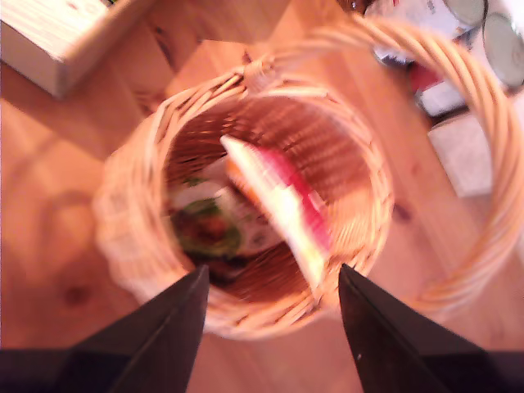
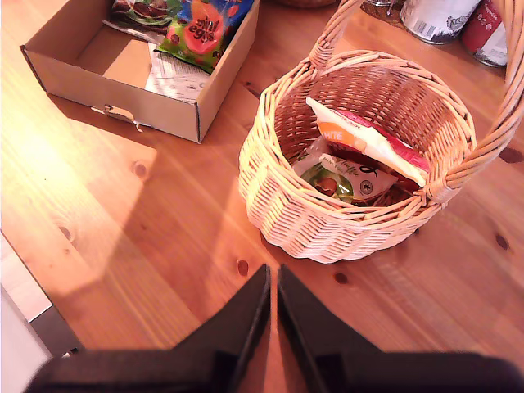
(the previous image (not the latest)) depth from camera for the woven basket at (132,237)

About 21.5cm

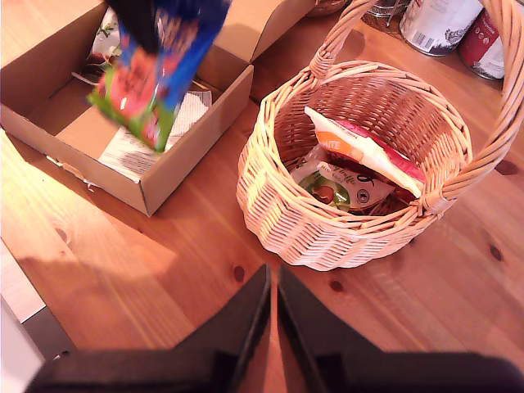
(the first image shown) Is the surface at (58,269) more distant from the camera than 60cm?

No

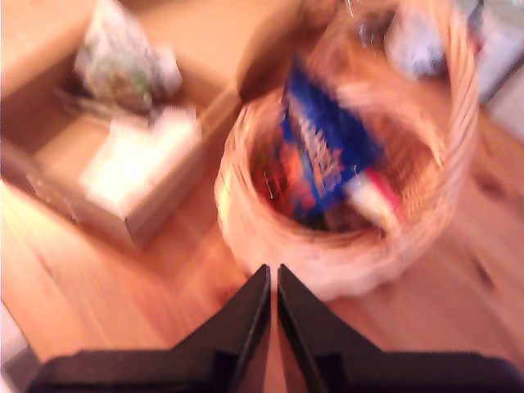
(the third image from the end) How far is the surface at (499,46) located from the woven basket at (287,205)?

About 46.8cm

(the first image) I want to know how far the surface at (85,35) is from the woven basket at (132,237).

About 15.0cm

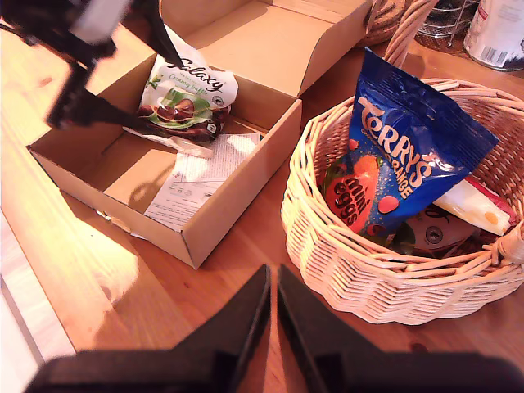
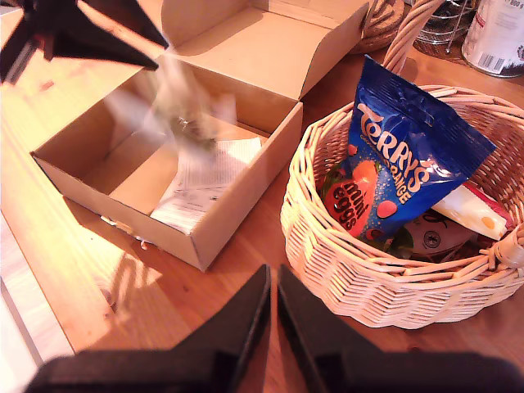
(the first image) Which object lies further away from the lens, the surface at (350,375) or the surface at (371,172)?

The surface at (350,375)

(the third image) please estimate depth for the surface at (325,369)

About 6.5cm

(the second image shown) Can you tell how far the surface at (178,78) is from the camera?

About 48.4cm

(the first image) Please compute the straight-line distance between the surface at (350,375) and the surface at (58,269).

About 31.3cm

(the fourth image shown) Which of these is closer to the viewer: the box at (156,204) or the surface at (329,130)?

The surface at (329,130)

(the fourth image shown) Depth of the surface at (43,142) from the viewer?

About 43.3cm

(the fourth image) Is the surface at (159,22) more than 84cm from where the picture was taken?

No

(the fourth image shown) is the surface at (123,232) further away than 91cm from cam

No

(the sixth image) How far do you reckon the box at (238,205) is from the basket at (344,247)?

About 14.2cm

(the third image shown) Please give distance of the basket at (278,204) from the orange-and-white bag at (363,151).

About 9.4cm

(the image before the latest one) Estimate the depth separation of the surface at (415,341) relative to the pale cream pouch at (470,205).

About 5.3cm

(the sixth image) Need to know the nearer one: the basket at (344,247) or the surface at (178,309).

The basket at (344,247)

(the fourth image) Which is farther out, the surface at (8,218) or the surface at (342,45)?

The surface at (342,45)

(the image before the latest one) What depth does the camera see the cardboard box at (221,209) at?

About 34.3cm

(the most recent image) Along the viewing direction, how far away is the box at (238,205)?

About 36.1cm

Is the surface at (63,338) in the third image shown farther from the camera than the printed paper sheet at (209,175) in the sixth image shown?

No

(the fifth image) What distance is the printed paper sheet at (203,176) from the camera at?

About 42.8cm

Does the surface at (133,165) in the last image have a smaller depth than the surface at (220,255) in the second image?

No

